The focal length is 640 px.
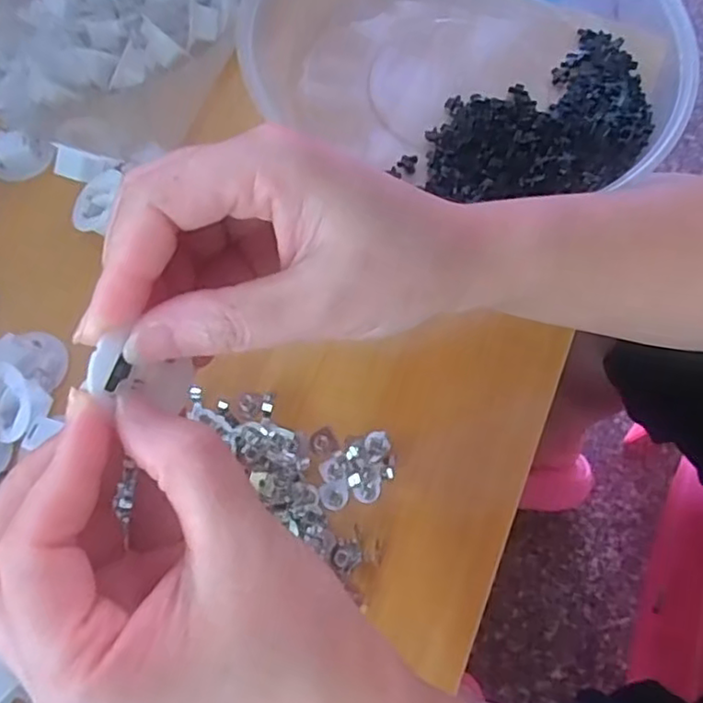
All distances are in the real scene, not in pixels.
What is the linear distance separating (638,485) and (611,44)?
22.51 inches

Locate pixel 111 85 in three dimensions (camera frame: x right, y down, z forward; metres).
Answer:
(-0.131, -0.147, 0.360)

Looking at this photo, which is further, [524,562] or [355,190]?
[524,562]

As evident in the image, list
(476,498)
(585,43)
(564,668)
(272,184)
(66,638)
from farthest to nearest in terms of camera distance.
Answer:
(564,668)
(585,43)
(476,498)
(272,184)
(66,638)

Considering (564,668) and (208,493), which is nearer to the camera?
(208,493)

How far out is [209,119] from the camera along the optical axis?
0.366m

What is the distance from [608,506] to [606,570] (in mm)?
73

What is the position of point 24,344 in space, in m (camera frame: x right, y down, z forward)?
(-0.144, -0.004, 0.300)

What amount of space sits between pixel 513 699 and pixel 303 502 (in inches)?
21.55

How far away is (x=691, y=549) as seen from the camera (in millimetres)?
489

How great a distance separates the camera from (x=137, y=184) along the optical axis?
17.7cm

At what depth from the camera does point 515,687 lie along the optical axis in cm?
69.5

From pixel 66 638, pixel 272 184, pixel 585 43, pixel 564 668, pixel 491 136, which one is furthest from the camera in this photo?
pixel 564 668

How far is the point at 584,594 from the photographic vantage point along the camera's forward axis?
733 mm

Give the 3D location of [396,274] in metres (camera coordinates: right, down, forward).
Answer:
(0.014, -0.023, 0.189)

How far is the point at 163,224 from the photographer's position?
178 mm

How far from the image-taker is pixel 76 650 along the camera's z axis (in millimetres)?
156

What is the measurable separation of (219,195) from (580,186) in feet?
0.636

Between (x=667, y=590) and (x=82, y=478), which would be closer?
(x=82, y=478)

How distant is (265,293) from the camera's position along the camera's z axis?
18.4cm

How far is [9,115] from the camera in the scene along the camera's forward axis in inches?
14.16

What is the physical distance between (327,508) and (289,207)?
142 millimetres

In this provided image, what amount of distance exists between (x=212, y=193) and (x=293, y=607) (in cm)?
11.1
